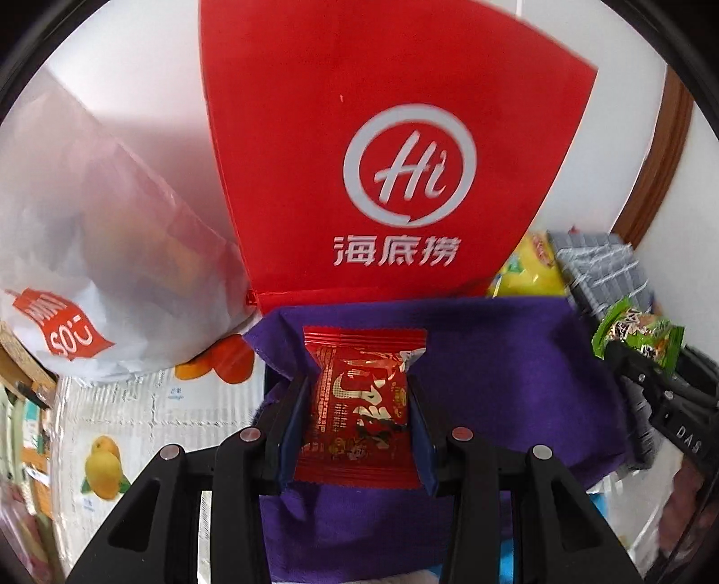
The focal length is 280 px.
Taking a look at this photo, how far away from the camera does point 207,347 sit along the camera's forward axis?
9.23 inches

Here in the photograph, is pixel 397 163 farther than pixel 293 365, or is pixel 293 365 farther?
pixel 293 365

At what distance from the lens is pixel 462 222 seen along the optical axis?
0.181 meters

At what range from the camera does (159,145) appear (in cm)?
17.9

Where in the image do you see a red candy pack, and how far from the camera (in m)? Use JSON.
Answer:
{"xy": [360, 404], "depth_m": 0.098}

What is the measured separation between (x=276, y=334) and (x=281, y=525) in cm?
14.0

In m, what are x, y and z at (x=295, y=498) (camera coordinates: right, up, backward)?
(-0.037, -0.116, -0.141)

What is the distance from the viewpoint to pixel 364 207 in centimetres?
16.5

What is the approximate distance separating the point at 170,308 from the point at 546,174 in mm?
288

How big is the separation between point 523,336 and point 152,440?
0.378m

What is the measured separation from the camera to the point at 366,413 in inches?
3.80

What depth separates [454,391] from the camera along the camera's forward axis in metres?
0.225

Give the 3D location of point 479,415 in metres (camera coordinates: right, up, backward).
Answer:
(0.109, -0.090, -0.211)

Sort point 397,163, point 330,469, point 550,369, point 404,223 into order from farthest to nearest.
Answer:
point 550,369, point 404,223, point 397,163, point 330,469

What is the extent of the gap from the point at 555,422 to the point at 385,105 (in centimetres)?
29.5

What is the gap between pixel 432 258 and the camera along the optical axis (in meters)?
0.207

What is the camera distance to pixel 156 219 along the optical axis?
0.474ft

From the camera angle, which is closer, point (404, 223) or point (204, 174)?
point (404, 223)

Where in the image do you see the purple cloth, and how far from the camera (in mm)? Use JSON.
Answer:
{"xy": [517, 382], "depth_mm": 230}
